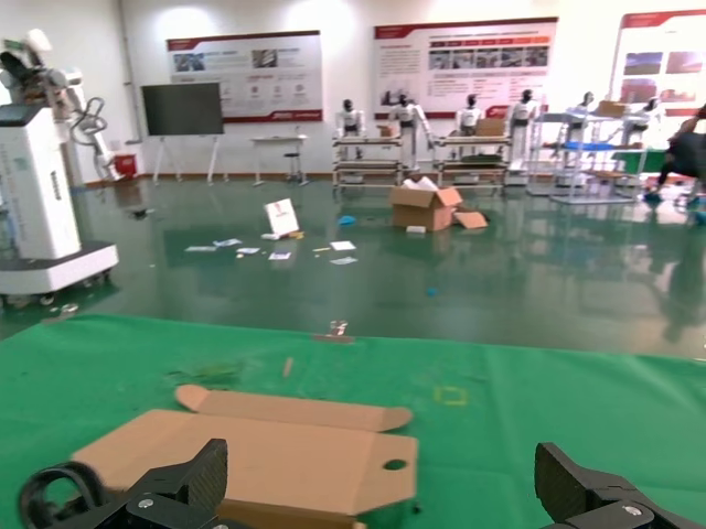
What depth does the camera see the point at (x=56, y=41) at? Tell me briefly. I'd say 589 cm.
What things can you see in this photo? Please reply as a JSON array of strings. ["gripper jaws", "flattened cardboard box", "green cloth", "black coiled item", "open cardboard box", "scattered papers", "humanoid robots", "white wheeled robot", "screen on a stand", "wall posters", "shelves", "stool", "person"]
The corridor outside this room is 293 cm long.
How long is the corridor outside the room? 293 cm
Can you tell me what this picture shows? It shows a gripper's view over a green-covered surface with a piece of cardboard on it, in a large room with robots, shelves and papers scattered on a shiny green floor.
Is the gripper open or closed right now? The gripper is open, with its two jaws spread wide apart.
